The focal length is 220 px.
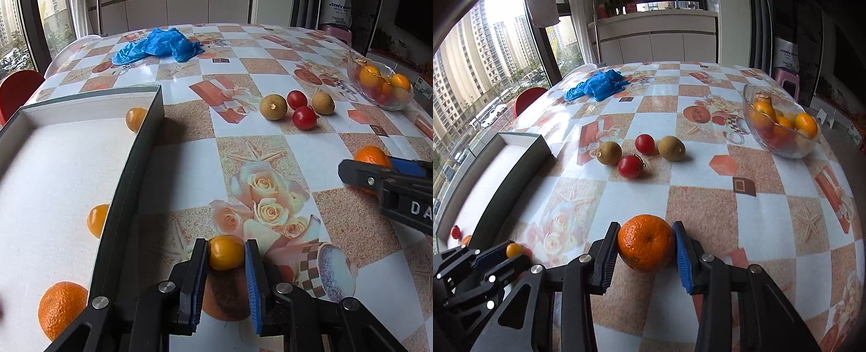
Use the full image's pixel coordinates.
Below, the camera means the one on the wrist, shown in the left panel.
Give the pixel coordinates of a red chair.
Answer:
(17,89)

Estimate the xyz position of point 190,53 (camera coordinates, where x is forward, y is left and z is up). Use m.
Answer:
(0.316, 0.045, 0.202)

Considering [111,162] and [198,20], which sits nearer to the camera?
[111,162]

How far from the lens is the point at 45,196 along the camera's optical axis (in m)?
0.144

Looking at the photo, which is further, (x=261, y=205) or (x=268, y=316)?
(x=261, y=205)

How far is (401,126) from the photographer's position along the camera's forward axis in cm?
22.8

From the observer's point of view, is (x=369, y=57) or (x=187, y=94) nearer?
(x=187, y=94)

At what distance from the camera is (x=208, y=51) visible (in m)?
0.338

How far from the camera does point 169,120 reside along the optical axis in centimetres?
20.6

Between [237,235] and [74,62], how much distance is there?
1.602 feet

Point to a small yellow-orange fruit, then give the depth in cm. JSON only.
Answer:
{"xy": [227, 253], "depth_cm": 11.0}

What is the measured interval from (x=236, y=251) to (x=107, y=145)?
148 mm

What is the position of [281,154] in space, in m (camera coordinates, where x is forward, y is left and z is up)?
(0.178, -0.055, 0.019)

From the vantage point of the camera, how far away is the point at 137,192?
5.79 inches

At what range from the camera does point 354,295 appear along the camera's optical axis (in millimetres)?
103

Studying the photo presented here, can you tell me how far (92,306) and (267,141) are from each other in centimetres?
17.5

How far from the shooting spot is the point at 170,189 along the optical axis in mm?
155

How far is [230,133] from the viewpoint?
0.193 metres

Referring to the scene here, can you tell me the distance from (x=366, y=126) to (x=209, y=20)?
152.2 cm
